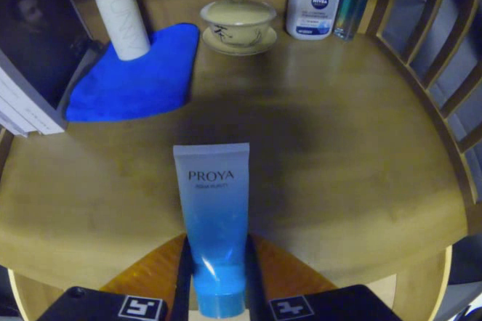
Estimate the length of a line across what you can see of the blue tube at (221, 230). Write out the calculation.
Physical span ≈ 3.4 cm
Edges: (186, 232), (248, 230)
Span in the image = sqrt((248 - 186)^2 + (232 - 230)^2) = 62 px
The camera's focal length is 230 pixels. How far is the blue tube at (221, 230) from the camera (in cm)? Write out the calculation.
Depth = focal length * physical span / span in the image = 230 * 3.4 / 62 = 12.6 cm
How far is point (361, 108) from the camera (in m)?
0.20
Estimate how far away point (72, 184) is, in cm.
17.8
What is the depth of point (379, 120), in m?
0.19
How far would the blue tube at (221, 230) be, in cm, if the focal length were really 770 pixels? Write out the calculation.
Depth = focal length * physical span / span in the image = 770 * 3.4 / 62 = 42.2 cm
